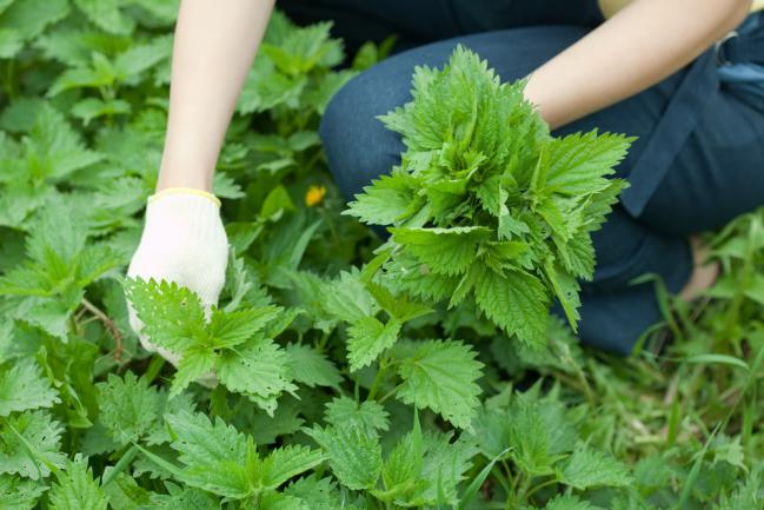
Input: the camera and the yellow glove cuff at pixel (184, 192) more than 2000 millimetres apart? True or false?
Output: False.
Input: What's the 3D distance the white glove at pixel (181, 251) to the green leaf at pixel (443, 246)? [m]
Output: Roughly 0.262 metres in a straight line.
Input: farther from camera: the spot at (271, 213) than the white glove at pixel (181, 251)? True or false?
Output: True.
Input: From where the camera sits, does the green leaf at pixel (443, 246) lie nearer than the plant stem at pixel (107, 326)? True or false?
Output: True.
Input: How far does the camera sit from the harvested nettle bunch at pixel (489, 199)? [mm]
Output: Somewhere near 1185 millimetres.
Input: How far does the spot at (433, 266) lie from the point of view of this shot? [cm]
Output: Roughly 118.0 centimetres.
